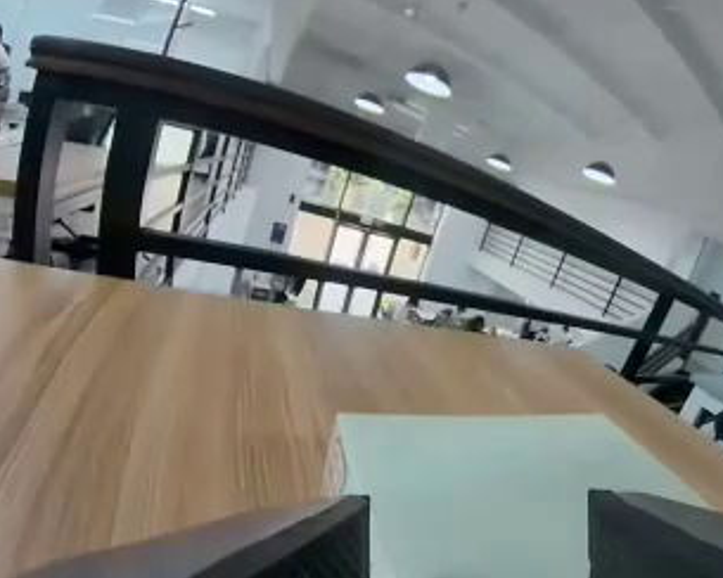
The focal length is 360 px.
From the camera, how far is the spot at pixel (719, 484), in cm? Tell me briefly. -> Around 27.3 cm.
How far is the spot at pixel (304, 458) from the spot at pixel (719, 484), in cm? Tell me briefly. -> Roughly 50.9 cm in a straight line.
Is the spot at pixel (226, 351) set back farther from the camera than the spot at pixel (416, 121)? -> nope
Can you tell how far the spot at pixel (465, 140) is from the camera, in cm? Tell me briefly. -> Estimated at 732.8 cm.
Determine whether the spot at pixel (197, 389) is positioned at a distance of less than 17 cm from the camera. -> nope
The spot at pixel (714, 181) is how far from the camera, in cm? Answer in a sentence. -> That's 385.7 cm.
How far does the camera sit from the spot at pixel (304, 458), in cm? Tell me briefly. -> Close to 26.0 cm.
